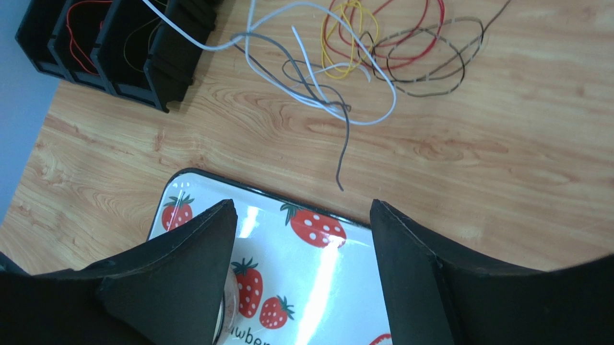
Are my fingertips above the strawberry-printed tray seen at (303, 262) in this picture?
Yes.

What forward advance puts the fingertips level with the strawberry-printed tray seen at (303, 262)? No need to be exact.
Estimated 6 cm.

